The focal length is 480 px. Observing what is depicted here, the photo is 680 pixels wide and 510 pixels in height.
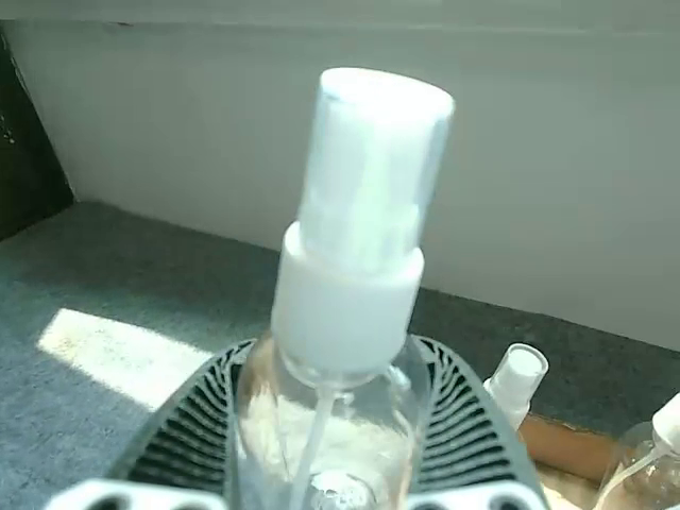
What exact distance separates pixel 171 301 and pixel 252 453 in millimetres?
411

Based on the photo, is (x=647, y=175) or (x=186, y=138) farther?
(x=186, y=138)

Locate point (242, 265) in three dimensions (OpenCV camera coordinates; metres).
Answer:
(-0.117, 0.010, 0.515)

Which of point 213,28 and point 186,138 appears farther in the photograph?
point 186,138

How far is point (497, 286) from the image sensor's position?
42.7cm

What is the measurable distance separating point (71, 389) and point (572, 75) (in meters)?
0.442

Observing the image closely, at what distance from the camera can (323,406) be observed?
0.323 feet

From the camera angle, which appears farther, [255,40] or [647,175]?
[255,40]

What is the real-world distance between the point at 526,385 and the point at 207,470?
0.155 metres

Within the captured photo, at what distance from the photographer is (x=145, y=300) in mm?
479

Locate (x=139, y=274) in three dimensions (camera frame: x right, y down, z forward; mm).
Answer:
(-227, 20, 514)

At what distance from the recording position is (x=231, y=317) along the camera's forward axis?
450 mm

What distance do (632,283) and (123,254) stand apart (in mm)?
507

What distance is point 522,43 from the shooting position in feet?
1.014

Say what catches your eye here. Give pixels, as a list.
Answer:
- clear bottle (344, 287)

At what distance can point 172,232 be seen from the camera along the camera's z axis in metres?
0.577

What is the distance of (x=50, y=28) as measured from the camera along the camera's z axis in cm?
49.8

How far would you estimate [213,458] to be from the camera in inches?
3.28
